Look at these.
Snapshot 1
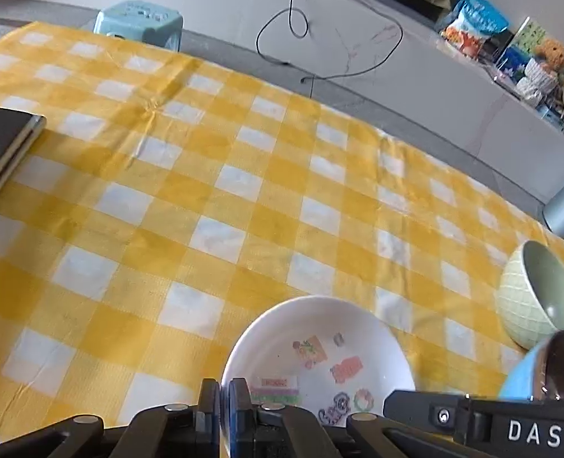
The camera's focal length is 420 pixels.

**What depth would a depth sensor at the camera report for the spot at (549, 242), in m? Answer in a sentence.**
I'd estimate 0.46 m.

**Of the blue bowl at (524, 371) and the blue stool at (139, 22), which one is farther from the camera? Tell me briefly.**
Looks like the blue stool.

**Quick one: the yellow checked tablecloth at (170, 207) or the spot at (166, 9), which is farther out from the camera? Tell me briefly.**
Farther: the spot at (166, 9)

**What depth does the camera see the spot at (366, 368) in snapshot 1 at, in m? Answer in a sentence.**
It's about 0.19 m away.

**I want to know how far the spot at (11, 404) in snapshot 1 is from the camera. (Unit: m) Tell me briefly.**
Around 0.15 m.

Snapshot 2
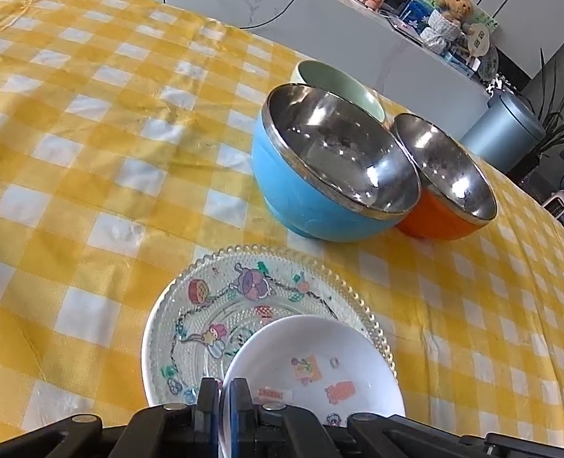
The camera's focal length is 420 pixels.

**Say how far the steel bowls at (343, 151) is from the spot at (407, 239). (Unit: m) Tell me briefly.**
~0.11 m

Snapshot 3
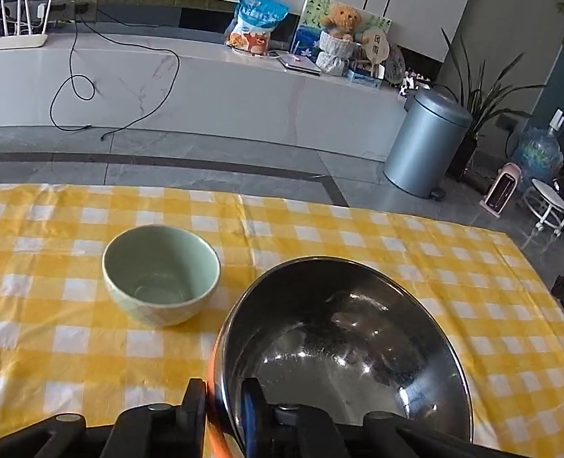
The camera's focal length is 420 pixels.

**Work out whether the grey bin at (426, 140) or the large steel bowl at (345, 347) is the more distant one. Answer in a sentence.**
I think the grey bin.

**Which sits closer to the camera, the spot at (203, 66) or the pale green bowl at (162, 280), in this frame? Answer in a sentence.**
The pale green bowl at (162, 280) is in front.

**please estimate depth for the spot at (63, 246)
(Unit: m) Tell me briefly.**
0.39 m, roughly.

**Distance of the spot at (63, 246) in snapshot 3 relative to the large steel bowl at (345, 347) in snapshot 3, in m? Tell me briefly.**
roughly 0.32 m

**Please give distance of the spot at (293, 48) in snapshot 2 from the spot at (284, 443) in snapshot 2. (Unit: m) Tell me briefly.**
Best guess: 1.62 m.

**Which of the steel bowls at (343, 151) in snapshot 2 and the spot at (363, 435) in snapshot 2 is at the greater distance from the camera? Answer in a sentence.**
The steel bowls at (343, 151) in snapshot 2 is further away.

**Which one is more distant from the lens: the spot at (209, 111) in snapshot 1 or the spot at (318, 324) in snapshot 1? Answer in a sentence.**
The spot at (209, 111) in snapshot 1 is the farther one.

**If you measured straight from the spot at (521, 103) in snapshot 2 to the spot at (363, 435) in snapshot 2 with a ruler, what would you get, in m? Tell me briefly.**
Around 1.85 m.

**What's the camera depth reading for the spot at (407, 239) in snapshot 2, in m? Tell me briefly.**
Looks like 0.38 m.

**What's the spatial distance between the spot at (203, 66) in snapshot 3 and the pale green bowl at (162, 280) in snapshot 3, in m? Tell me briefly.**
About 1.20 m apart.

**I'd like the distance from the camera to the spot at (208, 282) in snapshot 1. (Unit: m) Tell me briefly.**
Roughly 0.24 m.

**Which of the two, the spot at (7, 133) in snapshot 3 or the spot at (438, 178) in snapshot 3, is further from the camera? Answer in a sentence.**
It would be the spot at (438, 178) in snapshot 3.

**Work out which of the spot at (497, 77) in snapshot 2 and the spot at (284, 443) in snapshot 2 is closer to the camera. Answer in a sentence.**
The nearer one is the spot at (284, 443) in snapshot 2.

